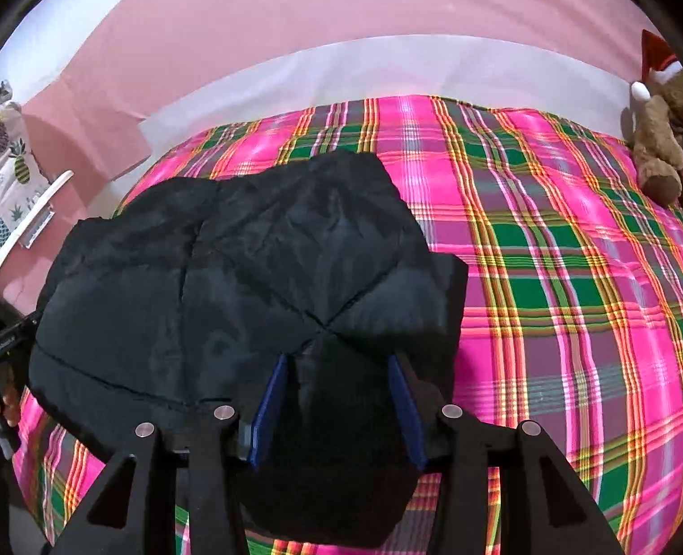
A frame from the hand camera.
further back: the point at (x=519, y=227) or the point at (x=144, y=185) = The point at (x=144, y=185)
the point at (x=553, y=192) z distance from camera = 288 mm
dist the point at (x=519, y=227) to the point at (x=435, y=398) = 263 mm
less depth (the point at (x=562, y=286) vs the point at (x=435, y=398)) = The point at (x=435, y=398)
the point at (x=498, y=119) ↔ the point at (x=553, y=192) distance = 247 mm
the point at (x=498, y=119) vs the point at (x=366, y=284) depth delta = 293 mm
